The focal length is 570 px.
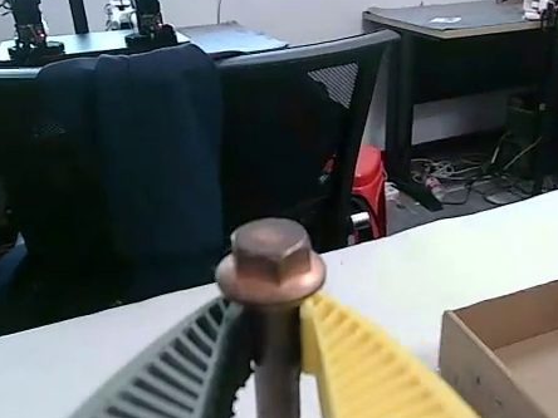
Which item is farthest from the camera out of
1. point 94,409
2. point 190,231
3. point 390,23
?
point 390,23

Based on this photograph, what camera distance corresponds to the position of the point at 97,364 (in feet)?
1.617

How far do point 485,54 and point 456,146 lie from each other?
49.2 cm

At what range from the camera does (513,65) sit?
8.572ft

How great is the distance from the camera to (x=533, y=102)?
2.582 meters

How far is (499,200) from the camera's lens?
7.719ft

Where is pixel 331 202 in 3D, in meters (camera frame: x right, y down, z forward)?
(0.088, -0.011, 0.948)

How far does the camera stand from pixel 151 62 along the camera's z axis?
0.570 meters

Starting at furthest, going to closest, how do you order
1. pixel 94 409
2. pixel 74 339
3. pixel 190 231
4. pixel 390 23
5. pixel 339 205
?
pixel 390 23, pixel 339 205, pixel 190 231, pixel 74 339, pixel 94 409

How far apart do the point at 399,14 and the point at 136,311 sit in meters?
2.247

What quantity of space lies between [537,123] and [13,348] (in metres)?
2.409

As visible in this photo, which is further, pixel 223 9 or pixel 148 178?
pixel 223 9

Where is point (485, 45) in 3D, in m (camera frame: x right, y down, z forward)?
(0.940, -0.743, 2.524)

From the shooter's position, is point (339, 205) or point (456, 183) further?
point (456, 183)

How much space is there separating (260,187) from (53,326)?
34.8 cm

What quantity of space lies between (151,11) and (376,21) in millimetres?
1409

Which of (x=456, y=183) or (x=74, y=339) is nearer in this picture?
(x=74, y=339)

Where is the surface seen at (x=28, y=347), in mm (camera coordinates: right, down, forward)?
(-227, 125, 533)

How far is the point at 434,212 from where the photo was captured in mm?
2282

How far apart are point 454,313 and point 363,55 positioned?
0.438m

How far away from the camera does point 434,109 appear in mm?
2739

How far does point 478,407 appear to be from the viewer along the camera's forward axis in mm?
402

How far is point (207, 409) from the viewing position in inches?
3.67
